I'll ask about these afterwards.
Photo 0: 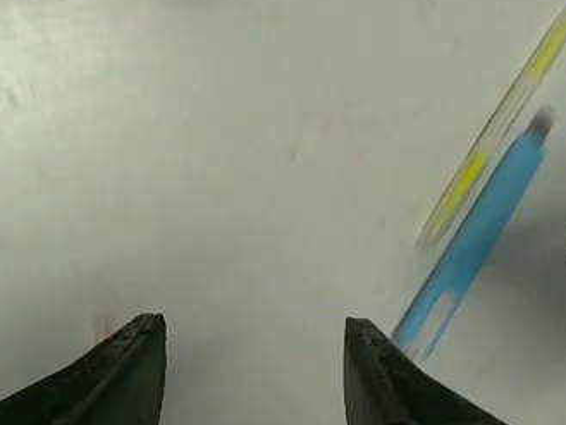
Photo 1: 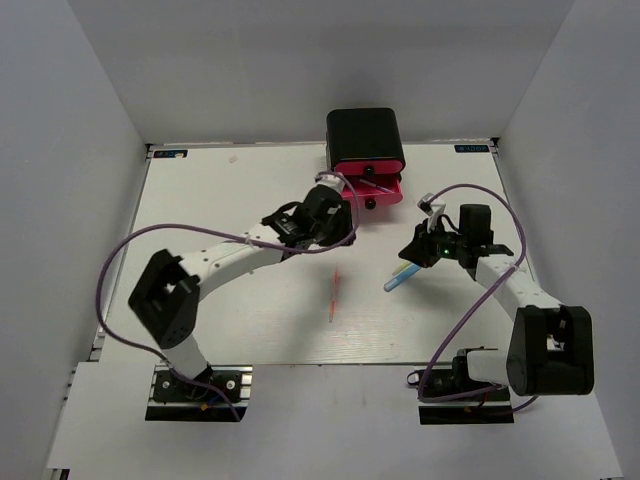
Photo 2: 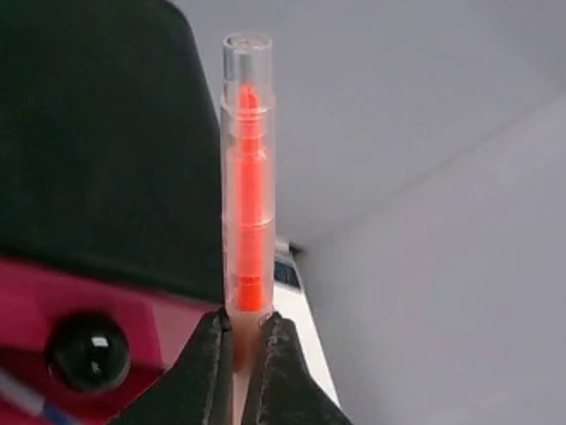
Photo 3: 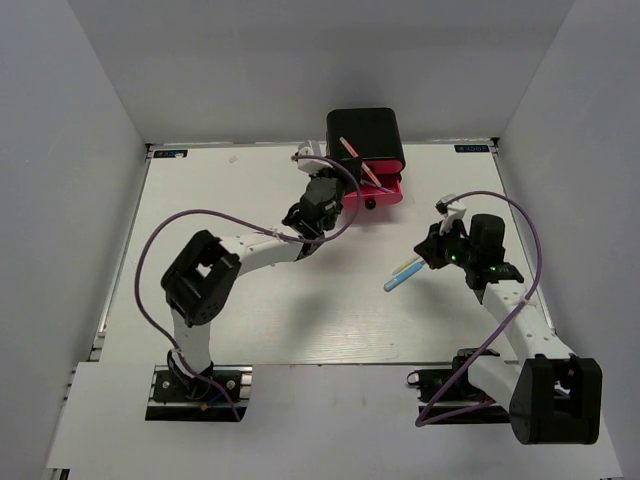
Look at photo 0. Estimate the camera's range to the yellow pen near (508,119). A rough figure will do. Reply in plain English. The photo places the yellow pen near (508,119) at a depth of 35 centimeters.
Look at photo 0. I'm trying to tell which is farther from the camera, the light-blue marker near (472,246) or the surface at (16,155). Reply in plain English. Of the pair the light-blue marker near (472,246) and the surface at (16,155), the one farther out is the light-blue marker near (472,246).
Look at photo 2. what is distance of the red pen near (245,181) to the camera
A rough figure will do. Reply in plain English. Looking through the camera, the red pen near (245,181) is about 13 centimeters away.
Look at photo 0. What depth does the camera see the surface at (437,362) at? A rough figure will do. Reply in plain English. The distance from the camera to the surface at (437,362) is 34 centimeters.
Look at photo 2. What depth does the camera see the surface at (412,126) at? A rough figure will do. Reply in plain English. The estimated depth of the surface at (412,126) from the camera is 64 centimeters.
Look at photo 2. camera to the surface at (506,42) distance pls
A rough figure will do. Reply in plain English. As far as I can tell, the surface at (506,42) is 58 centimeters from the camera.
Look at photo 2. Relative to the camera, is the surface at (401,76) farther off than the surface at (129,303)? Yes.
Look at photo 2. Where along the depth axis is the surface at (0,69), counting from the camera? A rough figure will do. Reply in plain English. The camera sees the surface at (0,69) at a depth of 24 centimeters.
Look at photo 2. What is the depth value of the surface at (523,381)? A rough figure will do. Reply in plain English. The z-distance from the camera to the surface at (523,381) is 60 centimeters.
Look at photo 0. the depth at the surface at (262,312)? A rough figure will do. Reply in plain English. The surface at (262,312) lies at roughly 30 centimeters from the camera.
